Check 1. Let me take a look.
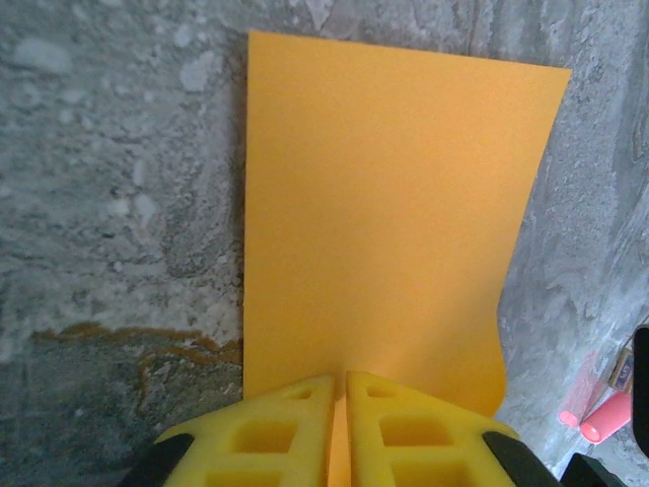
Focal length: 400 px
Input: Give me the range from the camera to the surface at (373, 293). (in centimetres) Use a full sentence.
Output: The camera sees the surface at (373, 293) at a depth of 9.0 centimeters.
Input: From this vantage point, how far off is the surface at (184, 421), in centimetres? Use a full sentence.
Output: From the lens, the surface at (184, 421) is about 6.8 centimeters away.
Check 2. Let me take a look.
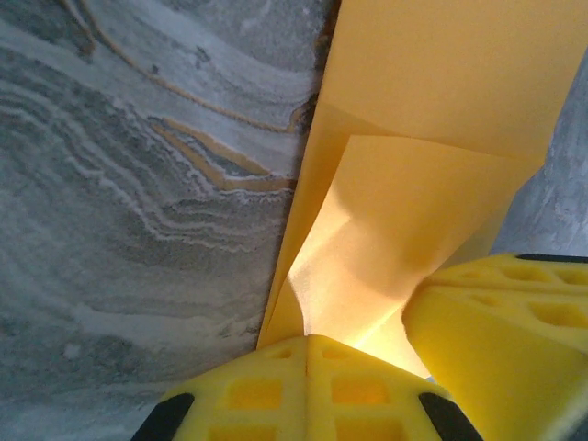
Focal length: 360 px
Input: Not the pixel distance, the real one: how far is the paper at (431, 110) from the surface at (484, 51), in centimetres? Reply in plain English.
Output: Straight-line distance, the paper at (431, 110) to the surface at (484, 51): 2.0 centimeters.
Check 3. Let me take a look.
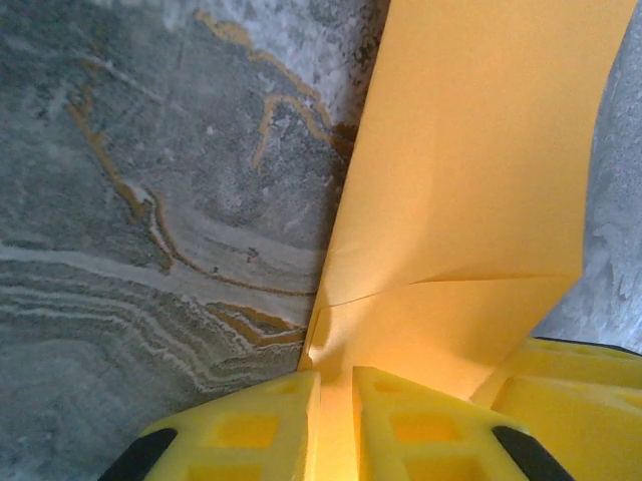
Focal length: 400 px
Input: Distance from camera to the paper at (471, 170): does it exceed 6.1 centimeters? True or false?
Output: true
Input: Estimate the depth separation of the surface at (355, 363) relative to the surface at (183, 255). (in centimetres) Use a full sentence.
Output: With the surface at (183, 255) set to zero depth, the surface at (355, 363) sits at 3.5 centimeters.
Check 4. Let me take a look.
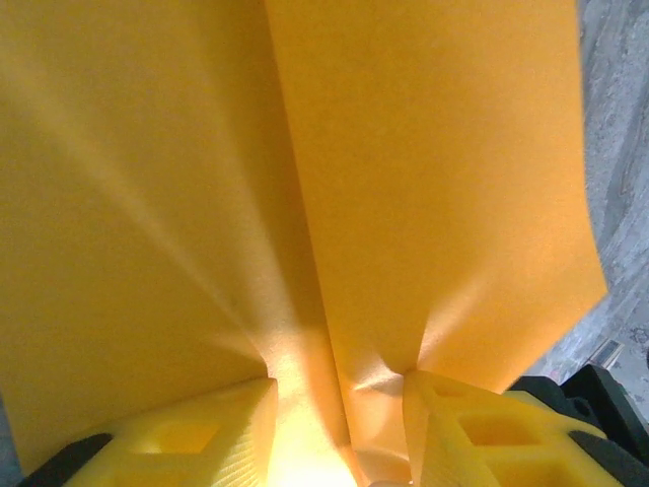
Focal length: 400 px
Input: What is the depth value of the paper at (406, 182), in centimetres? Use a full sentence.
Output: In camera coordinates, the paper at (406, 182) has a depth of 8.5 centimeters.
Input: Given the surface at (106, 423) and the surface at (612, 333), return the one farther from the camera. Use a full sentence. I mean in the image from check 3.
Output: Measured from the camera, the farther of the surface at (106, 423) and the surface at (612, 333) is the surface at (612, 333).
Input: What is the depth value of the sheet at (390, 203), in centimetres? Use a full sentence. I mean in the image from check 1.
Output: The distance between the lens and the sheet at (390, 203) is 8.2 centimeters.
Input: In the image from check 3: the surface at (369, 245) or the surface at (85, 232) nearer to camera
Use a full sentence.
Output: Weighing the surface at (369, 245) against the surface at (85, 232) for camera distance, the nearer is the surface at (85, 232).
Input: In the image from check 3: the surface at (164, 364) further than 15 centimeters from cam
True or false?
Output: false
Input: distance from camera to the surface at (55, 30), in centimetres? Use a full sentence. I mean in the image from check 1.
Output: The distance from the camera to the surface at (55, 30) is 3.9 centimeters.
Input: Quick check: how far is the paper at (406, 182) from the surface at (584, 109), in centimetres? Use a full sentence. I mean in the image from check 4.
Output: The 3D distance between the paper at (406, 182) and the surface at (584, 109) comes to 10.4 centimeters.
